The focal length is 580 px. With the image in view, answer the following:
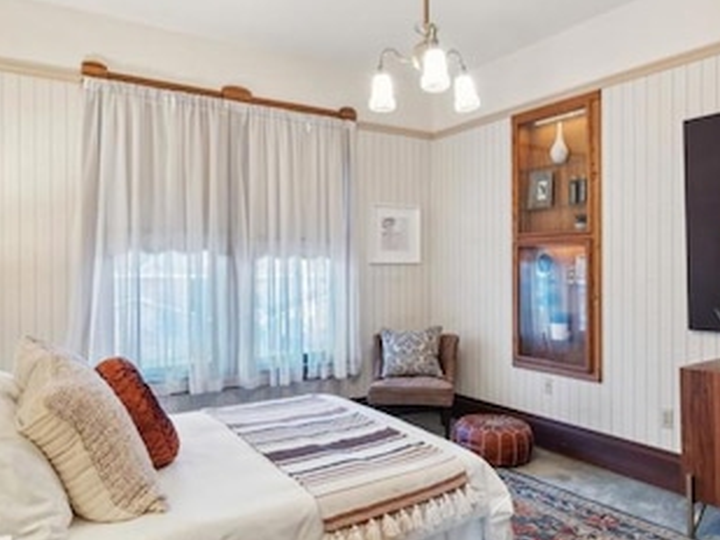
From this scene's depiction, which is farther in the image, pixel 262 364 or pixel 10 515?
pixel 262 364

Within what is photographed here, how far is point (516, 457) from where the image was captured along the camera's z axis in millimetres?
3755

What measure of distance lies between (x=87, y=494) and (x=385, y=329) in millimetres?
3200

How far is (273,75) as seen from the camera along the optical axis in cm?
443

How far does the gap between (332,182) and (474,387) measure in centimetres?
205

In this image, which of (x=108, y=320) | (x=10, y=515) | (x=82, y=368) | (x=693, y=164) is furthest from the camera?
(x=108, y=320)

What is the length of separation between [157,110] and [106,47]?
0.48 m

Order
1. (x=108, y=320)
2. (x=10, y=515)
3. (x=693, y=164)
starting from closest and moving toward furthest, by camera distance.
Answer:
(x=10, y=515), (x=693, y=164), (x=108, y=320)

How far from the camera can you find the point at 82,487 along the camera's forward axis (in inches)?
73.6

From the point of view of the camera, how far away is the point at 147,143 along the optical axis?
13.0 ft

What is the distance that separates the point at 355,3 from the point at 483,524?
3.01m

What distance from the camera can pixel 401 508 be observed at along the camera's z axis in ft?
6.98

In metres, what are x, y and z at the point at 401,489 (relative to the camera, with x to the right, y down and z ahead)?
(0.17, 0.82, 2.16)

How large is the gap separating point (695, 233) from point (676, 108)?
765 mm

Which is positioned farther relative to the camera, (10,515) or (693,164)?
(693,164)

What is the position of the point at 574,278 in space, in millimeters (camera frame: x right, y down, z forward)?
(1514, 57, 3943)

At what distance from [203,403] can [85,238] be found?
135 centimetres

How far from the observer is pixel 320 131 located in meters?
4.55

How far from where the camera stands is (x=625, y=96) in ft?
11.7

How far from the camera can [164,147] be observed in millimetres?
4008

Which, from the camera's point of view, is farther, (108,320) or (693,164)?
(108,320)

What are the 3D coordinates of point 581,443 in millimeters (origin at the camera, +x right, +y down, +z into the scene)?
(1518, 1180, 3831)

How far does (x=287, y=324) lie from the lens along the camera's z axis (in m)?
4.42
